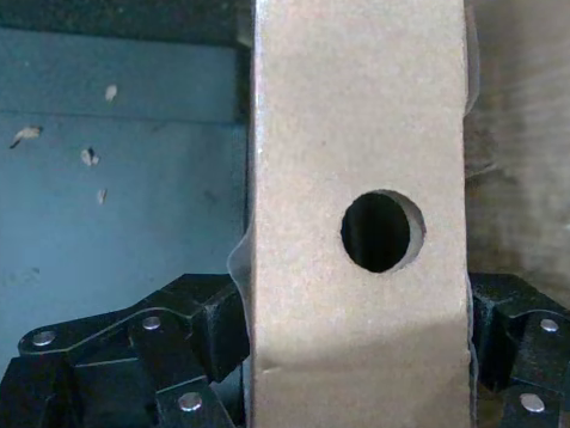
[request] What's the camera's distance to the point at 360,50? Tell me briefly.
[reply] 12.1 cm or so.
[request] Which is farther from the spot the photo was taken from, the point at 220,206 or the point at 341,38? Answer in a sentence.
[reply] The point at 220,206 sits farther back.
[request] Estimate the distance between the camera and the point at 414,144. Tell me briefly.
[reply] Approximately 12.1 cm.
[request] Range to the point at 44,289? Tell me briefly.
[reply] Roughly 29.8 cm from the viewpoint.
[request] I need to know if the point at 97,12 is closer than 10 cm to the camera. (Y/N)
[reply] N
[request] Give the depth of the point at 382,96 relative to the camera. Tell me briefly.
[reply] 12.1 cm, roughly.
